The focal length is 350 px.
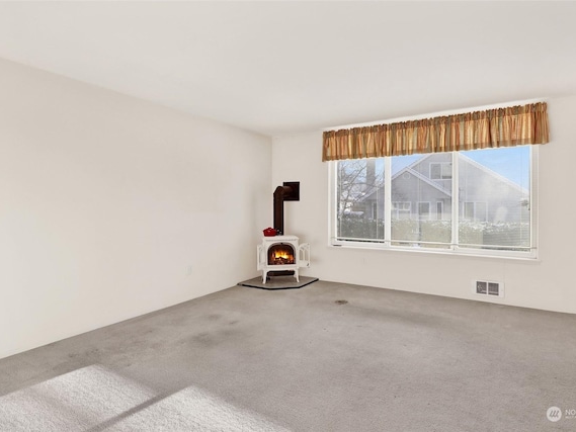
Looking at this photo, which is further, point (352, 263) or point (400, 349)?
point (352, 263)

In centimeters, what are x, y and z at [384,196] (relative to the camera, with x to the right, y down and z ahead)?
(150, -30, 541)

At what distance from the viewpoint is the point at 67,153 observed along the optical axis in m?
3.42

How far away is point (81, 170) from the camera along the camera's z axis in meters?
3.54

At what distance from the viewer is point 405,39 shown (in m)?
2.60

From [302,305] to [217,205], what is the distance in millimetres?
1930

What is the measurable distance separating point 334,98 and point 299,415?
10.6ft

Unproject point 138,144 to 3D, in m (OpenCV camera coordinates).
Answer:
(-1.72, -0.83, 4.07)

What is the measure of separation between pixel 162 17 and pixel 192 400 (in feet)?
8.24

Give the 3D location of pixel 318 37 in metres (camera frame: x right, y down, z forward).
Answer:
(0.23, -1.32, 2.59)

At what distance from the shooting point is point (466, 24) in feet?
7.84

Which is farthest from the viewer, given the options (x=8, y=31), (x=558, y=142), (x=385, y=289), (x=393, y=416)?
(x=385, y=289)

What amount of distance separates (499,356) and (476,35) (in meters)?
2.53

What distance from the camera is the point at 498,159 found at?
447 centimetres

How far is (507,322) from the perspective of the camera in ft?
12.1

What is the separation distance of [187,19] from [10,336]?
117 inches

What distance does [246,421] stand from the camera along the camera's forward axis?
6.73ft

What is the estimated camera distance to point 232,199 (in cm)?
548

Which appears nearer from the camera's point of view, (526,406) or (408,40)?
(526,406)

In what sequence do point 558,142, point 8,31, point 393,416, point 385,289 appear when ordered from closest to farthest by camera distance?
1. point 393,416
2. point 8,31
3. point 558,142
4. point 385,289

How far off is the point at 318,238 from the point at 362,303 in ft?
5.33

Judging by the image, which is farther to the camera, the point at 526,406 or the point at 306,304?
the point at 306,304

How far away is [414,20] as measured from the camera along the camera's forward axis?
7.67 feet
